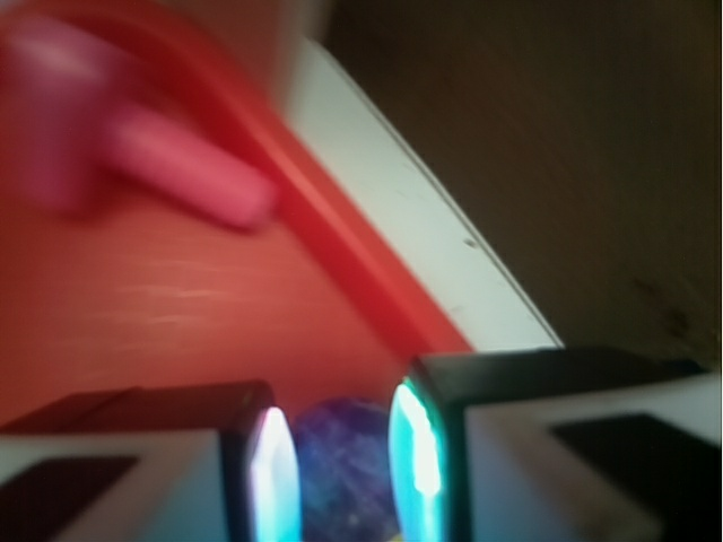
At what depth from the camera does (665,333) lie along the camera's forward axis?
0.165 m

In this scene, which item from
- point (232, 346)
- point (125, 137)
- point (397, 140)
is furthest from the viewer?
point (397, 140)

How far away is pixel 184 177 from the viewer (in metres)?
0.097

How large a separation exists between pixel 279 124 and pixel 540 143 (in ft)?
0.333

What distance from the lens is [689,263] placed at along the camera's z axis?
0.136 metres

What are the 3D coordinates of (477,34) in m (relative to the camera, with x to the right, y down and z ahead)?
(0.047, -0.085, 0.126)

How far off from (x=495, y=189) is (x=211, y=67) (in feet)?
0.404

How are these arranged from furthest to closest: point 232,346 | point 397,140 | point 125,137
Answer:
1. point 397,140
2. point 232,346
3. point 125,137

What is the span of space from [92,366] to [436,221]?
0.396ft

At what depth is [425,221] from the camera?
138 mm

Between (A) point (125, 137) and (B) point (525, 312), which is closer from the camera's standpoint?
(A) point (125, 137)

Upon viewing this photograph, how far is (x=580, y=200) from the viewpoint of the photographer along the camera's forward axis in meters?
0.147

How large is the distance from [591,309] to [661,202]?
0.214 ft

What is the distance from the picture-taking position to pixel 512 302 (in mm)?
146

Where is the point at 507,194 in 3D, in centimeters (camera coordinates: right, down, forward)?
(7.2, -3.6, 16.2)

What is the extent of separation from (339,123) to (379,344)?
0.257 ft

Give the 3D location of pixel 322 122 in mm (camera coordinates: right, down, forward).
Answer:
(-7, -54, 129)

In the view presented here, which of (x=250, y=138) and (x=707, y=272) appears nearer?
(x=250, y=138)

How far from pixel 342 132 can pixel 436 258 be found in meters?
0.057

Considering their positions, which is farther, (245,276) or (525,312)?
(525,312)

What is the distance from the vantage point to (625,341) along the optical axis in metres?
0.180

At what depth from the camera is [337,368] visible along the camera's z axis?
0.391 feet

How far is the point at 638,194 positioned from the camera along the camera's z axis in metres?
0.131
